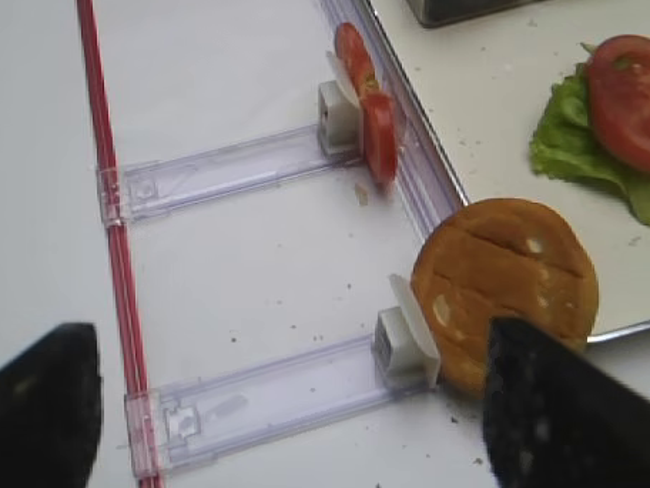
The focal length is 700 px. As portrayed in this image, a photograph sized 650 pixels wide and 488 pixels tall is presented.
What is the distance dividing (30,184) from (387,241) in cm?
21.3

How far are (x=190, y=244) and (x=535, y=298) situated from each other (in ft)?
0.60

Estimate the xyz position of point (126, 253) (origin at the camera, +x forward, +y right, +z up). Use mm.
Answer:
(381, -110, -5)

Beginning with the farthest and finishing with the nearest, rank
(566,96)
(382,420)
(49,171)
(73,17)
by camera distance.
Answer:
(73,17), (49,171), (566,96), (382,420)

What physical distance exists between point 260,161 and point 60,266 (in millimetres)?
127

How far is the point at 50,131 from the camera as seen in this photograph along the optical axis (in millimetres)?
427

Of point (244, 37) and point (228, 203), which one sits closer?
point (228, 203)

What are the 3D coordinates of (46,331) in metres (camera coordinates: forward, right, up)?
(0.359, -0.144, -0.045)

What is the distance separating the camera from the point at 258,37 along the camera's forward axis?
462 mm

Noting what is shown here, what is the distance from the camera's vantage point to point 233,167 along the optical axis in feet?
1.34

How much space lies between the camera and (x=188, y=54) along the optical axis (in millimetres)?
457

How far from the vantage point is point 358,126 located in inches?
14.85

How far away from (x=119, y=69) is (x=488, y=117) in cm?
24.0

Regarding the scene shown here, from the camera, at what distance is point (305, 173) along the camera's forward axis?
0.40 meters

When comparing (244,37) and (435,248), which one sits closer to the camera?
(435,248)

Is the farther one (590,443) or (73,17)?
(73,17)

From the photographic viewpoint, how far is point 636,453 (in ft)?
0.26

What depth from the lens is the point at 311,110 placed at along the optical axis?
42.8 cm

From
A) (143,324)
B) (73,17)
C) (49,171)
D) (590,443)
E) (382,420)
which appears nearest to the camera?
(590,443)

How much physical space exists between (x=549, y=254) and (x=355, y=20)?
0.788 feet

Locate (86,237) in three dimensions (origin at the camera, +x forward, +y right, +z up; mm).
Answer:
(387, -134, 4)

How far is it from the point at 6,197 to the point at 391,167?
22.6 cm

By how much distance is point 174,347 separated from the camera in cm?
35.3
